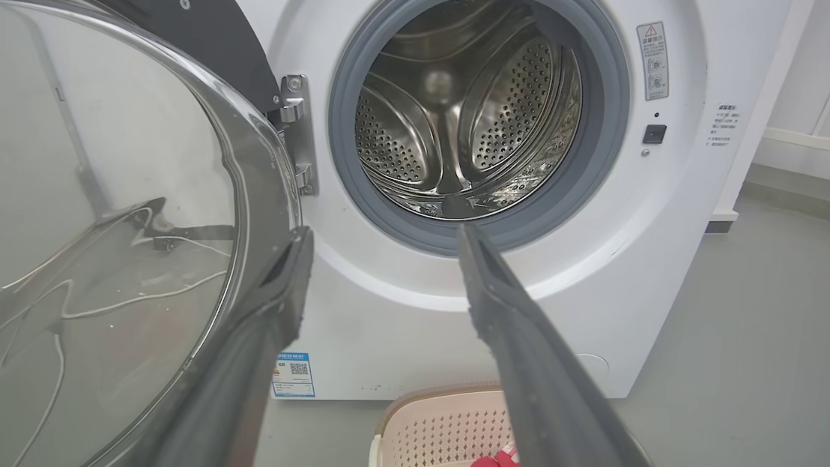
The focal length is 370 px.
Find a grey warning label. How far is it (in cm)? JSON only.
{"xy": [652, 61], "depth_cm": 38.6}
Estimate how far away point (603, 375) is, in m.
0.587
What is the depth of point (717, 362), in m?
0.715
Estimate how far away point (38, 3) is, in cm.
17.7
